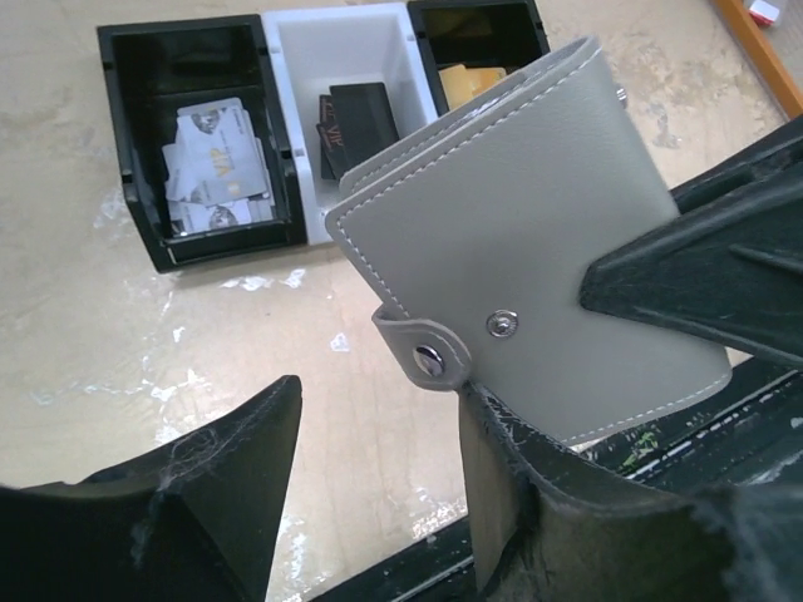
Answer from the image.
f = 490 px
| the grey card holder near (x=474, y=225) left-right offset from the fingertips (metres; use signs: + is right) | 0.025 |
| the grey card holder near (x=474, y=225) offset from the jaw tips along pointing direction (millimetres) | 14 |
